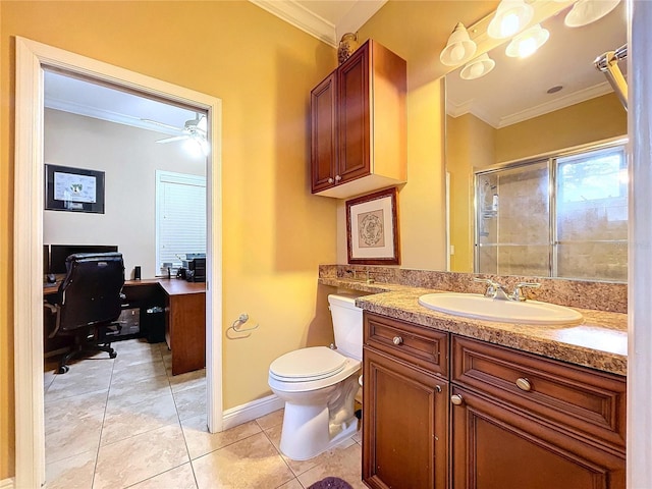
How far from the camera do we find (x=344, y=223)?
7.13 feet

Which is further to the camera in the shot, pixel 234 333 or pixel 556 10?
pixel 234 333

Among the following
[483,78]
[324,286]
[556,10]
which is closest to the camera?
[556,10]

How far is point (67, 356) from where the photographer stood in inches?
99.2

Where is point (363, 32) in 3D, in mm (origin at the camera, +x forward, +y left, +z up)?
(2016, -280, 1601)

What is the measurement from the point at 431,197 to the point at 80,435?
2552 mm

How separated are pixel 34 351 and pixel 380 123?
2.05 metres

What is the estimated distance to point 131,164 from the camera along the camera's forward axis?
3.45 metres

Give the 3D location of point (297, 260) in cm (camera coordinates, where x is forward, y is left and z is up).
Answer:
(202, 21, -12)

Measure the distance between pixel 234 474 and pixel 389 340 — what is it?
1.07m

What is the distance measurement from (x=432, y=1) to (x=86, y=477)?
10.3ft

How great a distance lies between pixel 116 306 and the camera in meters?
2.71

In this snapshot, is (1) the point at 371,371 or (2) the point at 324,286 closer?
(1) the point at 371,371

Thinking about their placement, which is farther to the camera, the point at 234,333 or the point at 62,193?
the point at 62,193

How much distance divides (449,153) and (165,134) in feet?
12.3

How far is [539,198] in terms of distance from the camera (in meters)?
1.17

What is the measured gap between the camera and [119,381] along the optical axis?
7.43ft

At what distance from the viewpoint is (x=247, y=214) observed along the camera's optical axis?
1775mm

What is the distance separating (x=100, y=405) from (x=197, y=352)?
0.71 m

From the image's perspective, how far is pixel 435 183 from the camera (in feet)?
5.19

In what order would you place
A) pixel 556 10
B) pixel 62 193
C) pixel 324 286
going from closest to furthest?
pixel 556 10 → pixel 324 286 → pixel 62 193

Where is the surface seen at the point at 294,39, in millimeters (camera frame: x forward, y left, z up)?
(1992, 231, 1529)

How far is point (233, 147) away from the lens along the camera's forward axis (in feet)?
5.64
